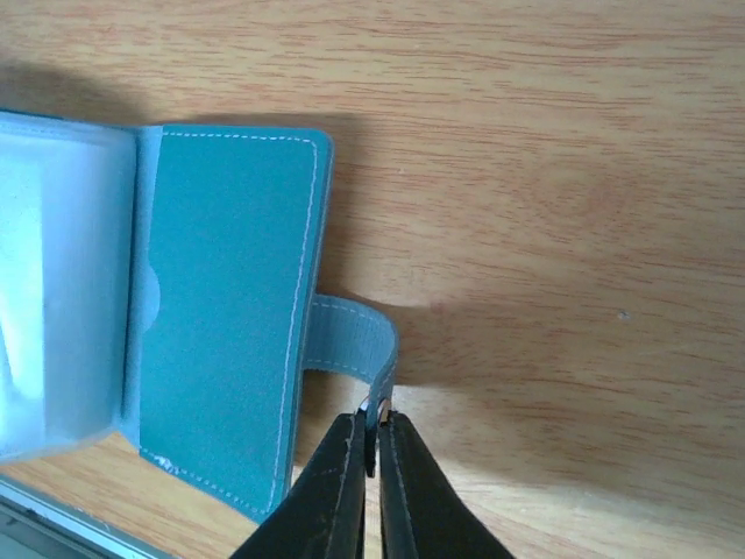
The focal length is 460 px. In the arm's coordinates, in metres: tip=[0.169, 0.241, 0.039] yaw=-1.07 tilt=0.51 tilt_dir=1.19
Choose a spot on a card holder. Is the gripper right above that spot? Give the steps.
Card holder: pixel (203, 218)
Where the gripper would land: (372, 438)
Error right in the image ~ -0.056 m
Error up in the image ~ 0.048 m
Image right, in the arm's axes = (cos(yaw), sin(yaw)) = (cos(-1.07), sin(-1.07)) = (0.480, -0.877)
Image up, in the arm's axes = (-sin(yaw), cos(yaw)) = (0.877, 0.480)
Move = error right * image right + error up * image up = -0.056 * (0.480, -0.877) + 0.048 * (0.877, 0.480) = (0.015, 0.072) m
Goal = tip + move = (0.169, 0.241) + (0.015, 0.072) = (0.184, 0.313) m
Length of the move = sqrt(0.015**2 + 0.072**2) = 0.074 m
Lined up (within 0.02 m)? 0.074 >= 0.02, so no
